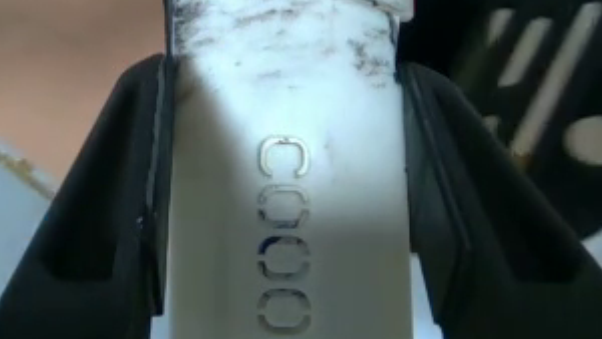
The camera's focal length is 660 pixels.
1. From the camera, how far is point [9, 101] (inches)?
approximately 23.8 in
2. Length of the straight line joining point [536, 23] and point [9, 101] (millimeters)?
approximately 502 mm
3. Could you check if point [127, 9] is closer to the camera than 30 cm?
no
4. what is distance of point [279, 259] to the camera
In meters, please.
approximately 0.121 m
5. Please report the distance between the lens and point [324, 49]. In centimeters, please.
approximately 13.4 cm
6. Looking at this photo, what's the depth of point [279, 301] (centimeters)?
approximately 12.1 cm
